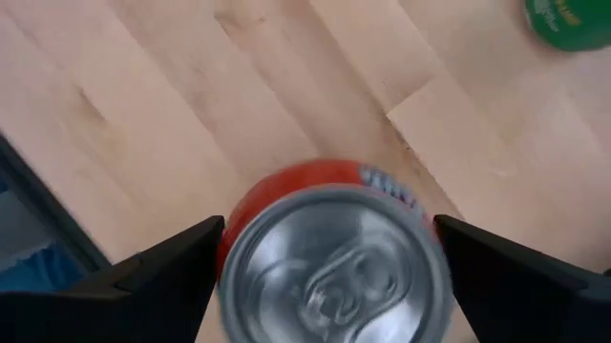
For the TCP to reach the green sprite can, what translation is needed in the TCP frame? Answer: Right 0.125 meters, up 0.073 meters, forward 0.078 meters.
Is the lid inside 0.07 meters of the manipulator's finger tips? Write 1 for yes and 0 for no. Answer: 1
